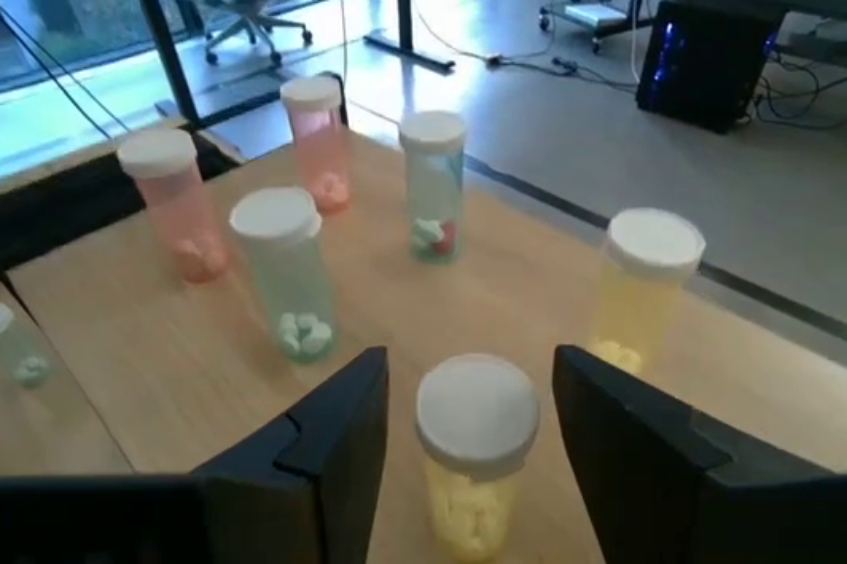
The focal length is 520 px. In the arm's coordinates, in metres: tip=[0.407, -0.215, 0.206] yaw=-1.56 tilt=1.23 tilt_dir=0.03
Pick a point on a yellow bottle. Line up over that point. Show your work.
Yellow bottle: pixel (475, 453)
Going straight down, the gripper lands at: (479, 380)
Error right in the image ≈ -0.002 m
Error up in the image ≈ -0.017 m
Image right, in the arm's axes = (cos(yaw), sin(yaw)) = (cos(-1.56), sin(-1.56)) = (0.011, -1.000)
Image up, in the arm's axes = (-sin(yaw), cos(yaw)) = (1.000, 0.011)
Move = error right × image right + error up × image up = -0.002 × (0.011, -1.000) + (-0.017) × (1.000, 0.011) = (-0.017, 0.002) m
Goal = tip + move = (0.407, -0.215) + (-0.017, 0.002) = (0.390, -0.213) m
Length of the move = √((-0.017)² + 0.002²) = 0.017 m
Lined up to begin with (within 0.02 m)? 0.017 < 0.02, so yes
